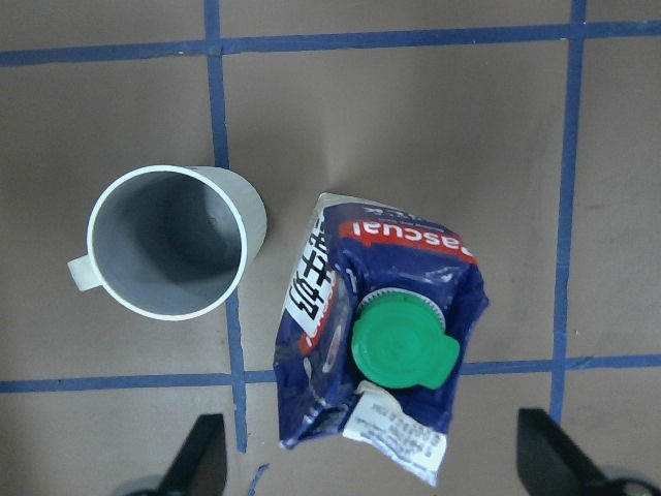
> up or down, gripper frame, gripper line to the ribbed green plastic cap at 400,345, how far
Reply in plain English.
Move 0.026m up.
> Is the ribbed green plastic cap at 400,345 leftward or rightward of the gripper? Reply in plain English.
It's right for the ribbed green plastic cap at 400,345.
